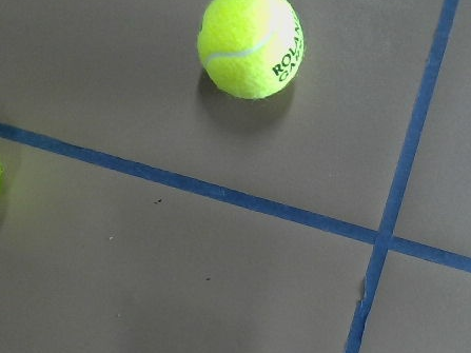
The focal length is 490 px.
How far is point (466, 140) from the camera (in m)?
0.344
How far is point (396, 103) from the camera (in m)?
0.345
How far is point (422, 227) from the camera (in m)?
0.341
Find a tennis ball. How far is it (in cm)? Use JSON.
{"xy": [250, 38], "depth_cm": 28.5}
